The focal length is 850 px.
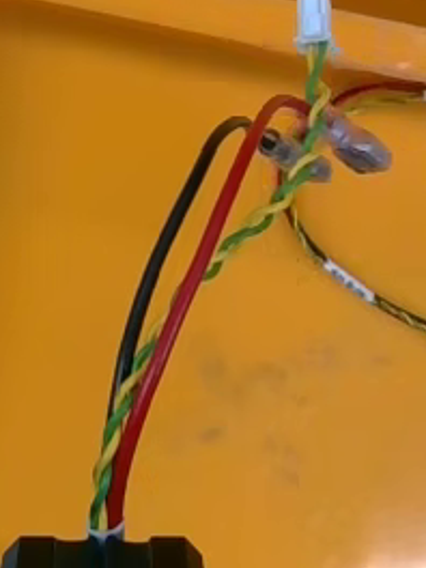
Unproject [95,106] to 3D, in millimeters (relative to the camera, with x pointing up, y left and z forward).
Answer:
(67, 44, 316)

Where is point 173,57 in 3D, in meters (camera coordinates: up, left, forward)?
(0.085, 0.015, 0.312)

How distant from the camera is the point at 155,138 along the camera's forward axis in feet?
1.05

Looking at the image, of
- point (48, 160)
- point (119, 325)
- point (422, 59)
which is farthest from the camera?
point (119, 325)

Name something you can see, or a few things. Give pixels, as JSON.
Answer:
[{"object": "cables", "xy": [173, 325]}]

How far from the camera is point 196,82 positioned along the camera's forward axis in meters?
0.32

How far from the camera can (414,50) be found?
25.3 centimetres

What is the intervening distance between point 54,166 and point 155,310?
71 mm

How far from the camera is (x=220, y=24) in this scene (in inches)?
9.67

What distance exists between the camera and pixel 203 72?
1.032 ft

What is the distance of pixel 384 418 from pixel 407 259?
0.07 meters

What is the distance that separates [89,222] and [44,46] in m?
0.07

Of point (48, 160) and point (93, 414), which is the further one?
point (93, 414)

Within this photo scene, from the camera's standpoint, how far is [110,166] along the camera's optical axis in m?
0.32

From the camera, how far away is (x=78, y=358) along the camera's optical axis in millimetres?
348

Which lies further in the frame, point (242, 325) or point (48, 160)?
point (242, 325)

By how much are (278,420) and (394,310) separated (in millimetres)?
65

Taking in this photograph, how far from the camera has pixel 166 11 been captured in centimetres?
24.3
